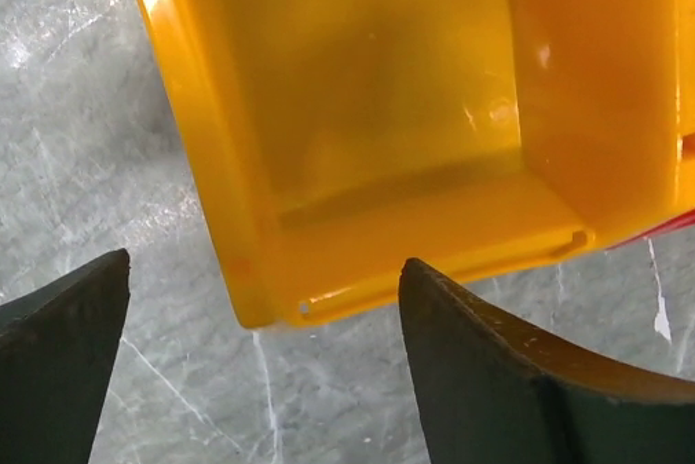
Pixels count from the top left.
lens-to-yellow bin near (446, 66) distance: 19.2 cm.
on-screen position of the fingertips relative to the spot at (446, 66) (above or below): Below.
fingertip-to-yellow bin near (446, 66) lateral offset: Right by 6.3 cm.
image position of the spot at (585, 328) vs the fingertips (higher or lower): Lower.
